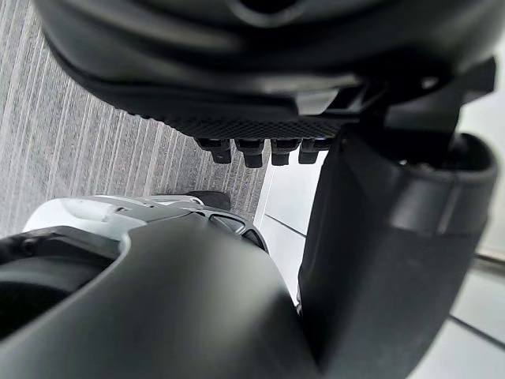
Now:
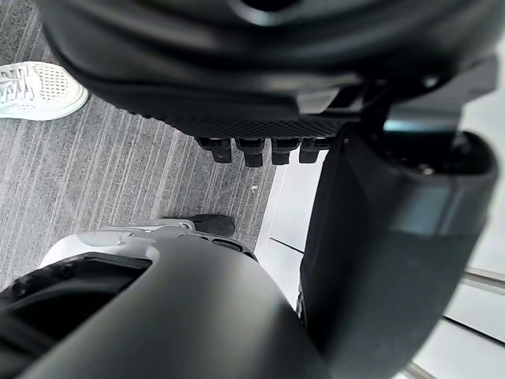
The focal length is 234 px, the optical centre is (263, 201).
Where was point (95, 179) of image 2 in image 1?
[85, 156]
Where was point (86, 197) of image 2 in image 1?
[78, 175]
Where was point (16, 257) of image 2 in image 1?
hidden
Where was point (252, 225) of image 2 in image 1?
[249, 202]
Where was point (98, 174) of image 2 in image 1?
[87, 151]
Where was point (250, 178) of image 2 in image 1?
hidden
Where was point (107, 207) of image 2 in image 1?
[100, 184]
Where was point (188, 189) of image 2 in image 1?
[181, 165]
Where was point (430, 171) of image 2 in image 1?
on the gripper
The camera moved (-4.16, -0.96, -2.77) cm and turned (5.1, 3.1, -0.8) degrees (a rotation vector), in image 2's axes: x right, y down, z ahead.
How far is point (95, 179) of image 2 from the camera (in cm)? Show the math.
Same point in image 1: (85, 156)
Lens distortion: small
Without the rotation = (85, 156) rotated by (-5.1, -3.1, 0.8) degrees = (67, 173)
Parallax in x = 67 − 95 = -28 px
Pixels from centre = 67 − 263 = -196 px
Depth = (focal length × move right − pixels from centre × move ahead) ÷ parallax = (234 × (-4.16) − (-196) × (-2.77)) ÷ (-28) = (-973.44 − 542.92) ÷ (-28) = -1516.36 ÷ (-28) = 54.2 cm
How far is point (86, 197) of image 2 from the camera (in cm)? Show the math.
Same point in image 1: (78, 175)
Lens distortion: small
Without the rotation = (78, 175) rotated by (-5.1, -3.1, 0.8) degrees = (58, 192)
Parallax in x = 58 − 86 = -28 px
Pixels from centre = 58 − 263 = -205 px
Depth = (focal length × move right − pixels from centre × move ahead) ÷ parallax = (234 × (-4.16) − (-205) × (-2.77)) ÷ (-28) = (-973.44 − 567.85) ÷ (-28) = -1541.29 ÷ (-28) = 55.0 cm
